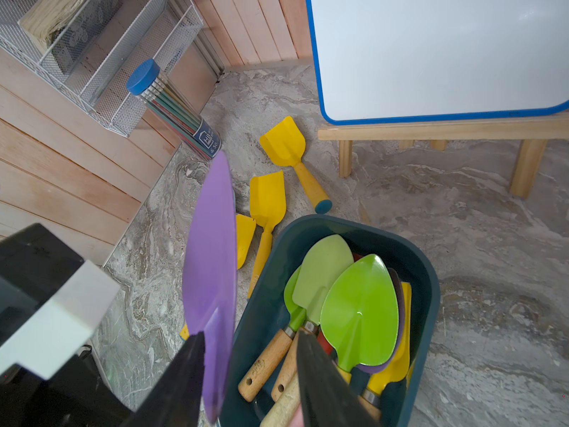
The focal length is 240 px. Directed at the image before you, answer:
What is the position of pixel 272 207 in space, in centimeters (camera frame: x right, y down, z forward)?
(-2.3, -0.9, 39.2)

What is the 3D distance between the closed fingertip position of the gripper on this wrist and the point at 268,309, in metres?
0.22

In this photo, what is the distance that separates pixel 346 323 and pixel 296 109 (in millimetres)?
377

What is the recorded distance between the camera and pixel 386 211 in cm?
33.4

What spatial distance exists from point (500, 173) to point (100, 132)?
744 millimetres

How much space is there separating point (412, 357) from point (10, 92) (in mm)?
744

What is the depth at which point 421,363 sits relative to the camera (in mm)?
206

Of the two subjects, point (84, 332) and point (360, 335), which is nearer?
point (84, 332)

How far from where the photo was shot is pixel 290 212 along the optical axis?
394 mm

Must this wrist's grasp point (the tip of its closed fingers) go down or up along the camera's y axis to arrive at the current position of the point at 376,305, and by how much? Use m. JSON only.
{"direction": "down", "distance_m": 0.036}

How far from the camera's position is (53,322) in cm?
7.8

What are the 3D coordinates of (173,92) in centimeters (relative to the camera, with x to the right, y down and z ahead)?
(-20.8, -20.9, 41.6)

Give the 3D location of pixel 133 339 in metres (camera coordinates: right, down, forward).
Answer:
(-0.283, 0.221, 0.415)

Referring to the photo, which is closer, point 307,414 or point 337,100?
point 307,414

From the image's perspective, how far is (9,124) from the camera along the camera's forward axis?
0.40 m

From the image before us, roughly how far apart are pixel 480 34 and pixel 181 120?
16.89 inches

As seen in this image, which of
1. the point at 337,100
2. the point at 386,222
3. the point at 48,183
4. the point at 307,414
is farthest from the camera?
the point at 48,183

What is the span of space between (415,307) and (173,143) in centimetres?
69.8

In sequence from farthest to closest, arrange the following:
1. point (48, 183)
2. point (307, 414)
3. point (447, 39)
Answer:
point (48, 183)
point (447, 39)
point (307, 414)

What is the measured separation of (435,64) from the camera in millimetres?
237

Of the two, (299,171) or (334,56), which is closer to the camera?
(334,56)

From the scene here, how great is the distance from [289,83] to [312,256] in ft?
1.26

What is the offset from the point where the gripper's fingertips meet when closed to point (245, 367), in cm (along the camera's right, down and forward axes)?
(-3.5, 12.1, 18.6)

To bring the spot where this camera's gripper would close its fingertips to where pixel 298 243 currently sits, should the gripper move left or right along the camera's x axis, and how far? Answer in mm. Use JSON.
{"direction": "right", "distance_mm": 28}

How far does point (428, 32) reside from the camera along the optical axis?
224mm

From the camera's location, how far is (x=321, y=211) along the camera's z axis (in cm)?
34.8

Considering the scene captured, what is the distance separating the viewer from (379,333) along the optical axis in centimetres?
25.0
